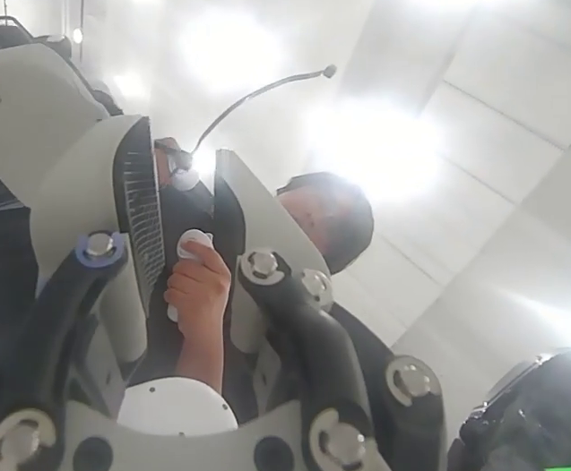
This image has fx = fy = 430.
The camera's distance to point (x=544, y=402) comes out to 0.46 metres.
Measured in 3D, the distance from point (x=289, y=119) to point (x=494, y=26) is 2.40 metres.
From where the picture was taken, point (x=393, y=124) is about 5.10 metres away.
The photo places point (x=494, y=26) at a depth of 4.12 metres.
From where the picture was taken, point (x=480, y=207) is about 5.16 metres away.
